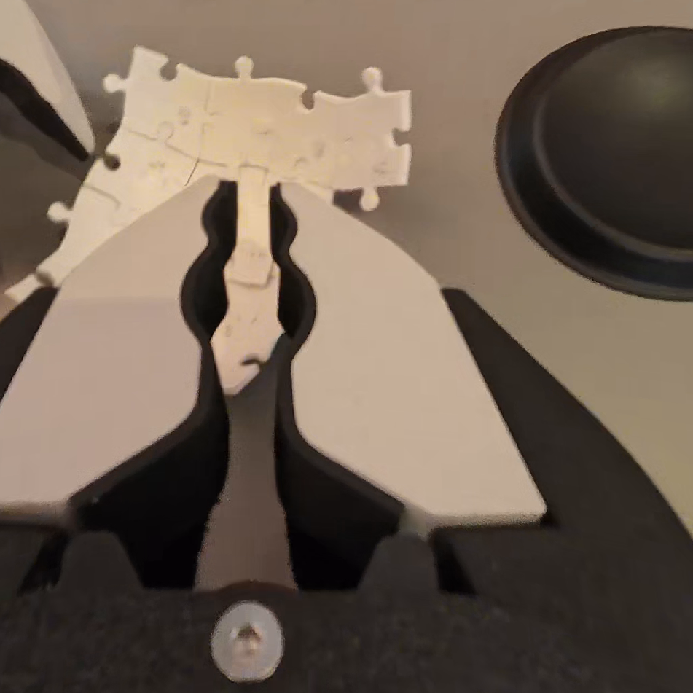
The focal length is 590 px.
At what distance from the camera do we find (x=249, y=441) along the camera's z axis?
7.16 inches

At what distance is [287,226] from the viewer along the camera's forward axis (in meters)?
0.11

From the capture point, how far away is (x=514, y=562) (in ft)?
0.22

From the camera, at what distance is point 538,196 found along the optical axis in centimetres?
18.1

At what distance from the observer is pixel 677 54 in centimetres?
17.9

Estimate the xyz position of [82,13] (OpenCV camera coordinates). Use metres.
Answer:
(-0.109, -0.137, 0.208)

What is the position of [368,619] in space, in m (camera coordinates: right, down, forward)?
(0.001, 0.023, 0.057)

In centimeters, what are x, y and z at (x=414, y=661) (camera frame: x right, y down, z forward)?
(0.5, 2.5, 5.5)

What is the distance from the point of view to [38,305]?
8.3 centimetres

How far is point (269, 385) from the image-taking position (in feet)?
0.60

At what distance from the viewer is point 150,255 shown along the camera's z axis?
9.5cm

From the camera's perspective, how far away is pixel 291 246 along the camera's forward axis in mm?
101
